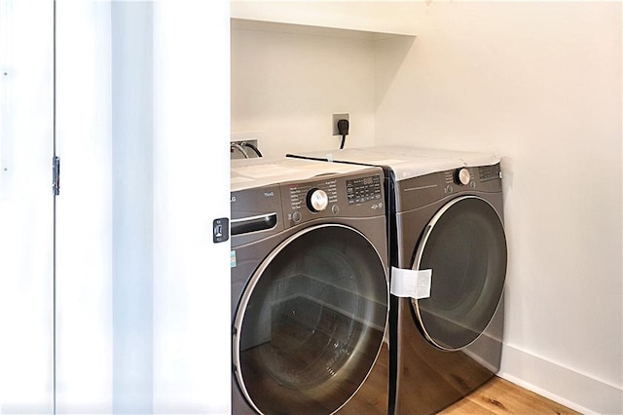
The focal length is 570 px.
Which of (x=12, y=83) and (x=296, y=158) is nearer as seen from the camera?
(x=12, y=83)

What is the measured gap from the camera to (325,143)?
230 cm

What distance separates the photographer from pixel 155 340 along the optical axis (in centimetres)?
107

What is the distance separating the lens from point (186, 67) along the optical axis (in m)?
1.01

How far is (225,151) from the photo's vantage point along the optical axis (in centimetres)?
108

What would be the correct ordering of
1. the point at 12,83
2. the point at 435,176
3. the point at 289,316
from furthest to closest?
the point at 435,176, the point at 289,316, the point at 12,83

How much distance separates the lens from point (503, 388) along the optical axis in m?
2.00

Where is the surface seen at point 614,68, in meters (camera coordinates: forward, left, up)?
(1.69, -0.90, 0.41)

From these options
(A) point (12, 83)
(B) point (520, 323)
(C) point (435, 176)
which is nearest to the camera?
(A) point (12, 83)

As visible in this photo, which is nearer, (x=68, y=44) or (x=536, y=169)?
(x=68, y=44)

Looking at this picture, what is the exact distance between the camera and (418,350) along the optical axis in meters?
1.70

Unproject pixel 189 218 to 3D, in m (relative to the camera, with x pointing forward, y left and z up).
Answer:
(1.04, 0.22, -0.02)

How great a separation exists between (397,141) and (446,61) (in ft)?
1.24

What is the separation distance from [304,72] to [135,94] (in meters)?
1.19

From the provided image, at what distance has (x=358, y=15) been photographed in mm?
2270

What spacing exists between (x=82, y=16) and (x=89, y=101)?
0.15 m

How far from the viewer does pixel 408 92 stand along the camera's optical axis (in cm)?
227

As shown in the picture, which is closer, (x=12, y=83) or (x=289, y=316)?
(x=12, y=83)

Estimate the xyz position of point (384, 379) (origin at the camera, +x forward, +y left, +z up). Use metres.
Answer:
(1.63, -0.21, -0.49)

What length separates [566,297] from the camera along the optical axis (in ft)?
6.18

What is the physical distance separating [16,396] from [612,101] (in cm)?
172

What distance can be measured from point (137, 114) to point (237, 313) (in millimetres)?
479

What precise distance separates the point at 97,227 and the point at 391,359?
37.7 inches
